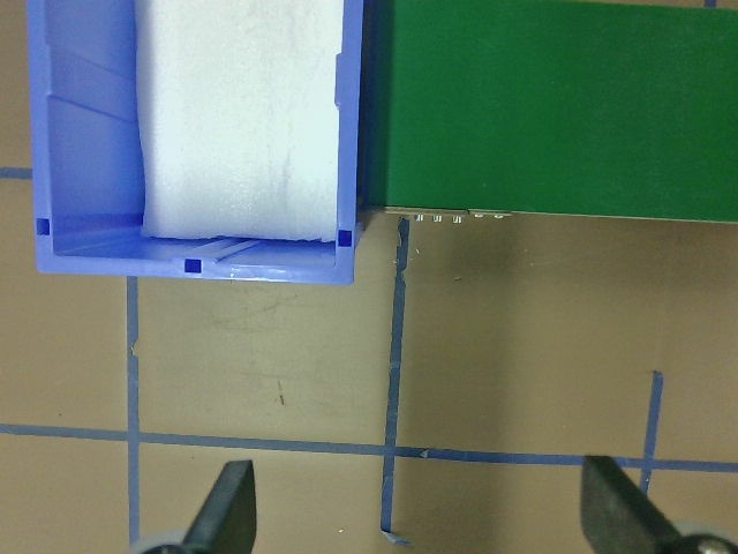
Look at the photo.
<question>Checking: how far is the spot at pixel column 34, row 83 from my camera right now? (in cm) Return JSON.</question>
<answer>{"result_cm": 32.1}</answer>
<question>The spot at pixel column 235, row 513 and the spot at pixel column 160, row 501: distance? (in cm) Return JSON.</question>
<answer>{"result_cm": 44.5}</answer>
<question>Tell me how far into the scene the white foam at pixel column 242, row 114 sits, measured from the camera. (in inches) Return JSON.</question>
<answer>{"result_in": 16.7}</answer>
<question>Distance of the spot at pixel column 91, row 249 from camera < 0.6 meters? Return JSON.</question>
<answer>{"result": true}</answer>
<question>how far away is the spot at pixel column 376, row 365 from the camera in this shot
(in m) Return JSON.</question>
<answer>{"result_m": 0.486}</answer>
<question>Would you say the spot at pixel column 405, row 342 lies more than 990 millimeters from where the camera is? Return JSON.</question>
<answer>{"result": false}</answer>
